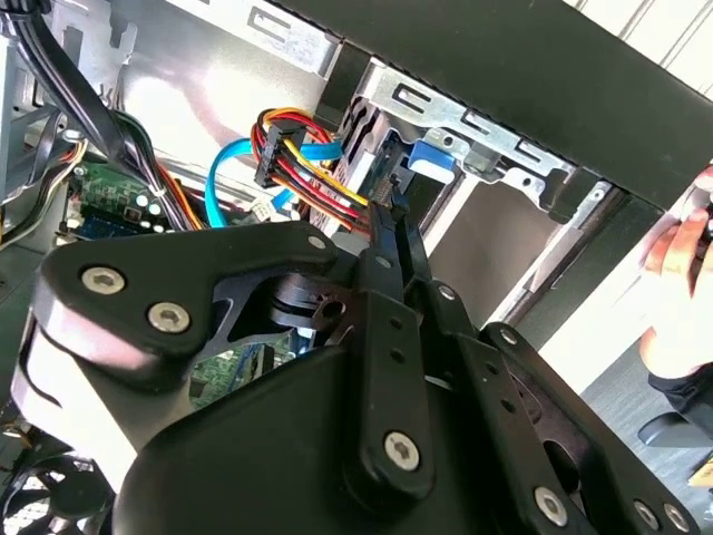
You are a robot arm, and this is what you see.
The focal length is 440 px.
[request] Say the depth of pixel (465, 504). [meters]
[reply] 0.069 meters.
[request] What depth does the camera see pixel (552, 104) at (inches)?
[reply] 5.4 inches.
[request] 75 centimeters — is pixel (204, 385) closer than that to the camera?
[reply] Yep.
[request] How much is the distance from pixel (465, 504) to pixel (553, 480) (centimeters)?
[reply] 1.5 centimeters.
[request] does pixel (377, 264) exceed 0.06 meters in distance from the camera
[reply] Yep.
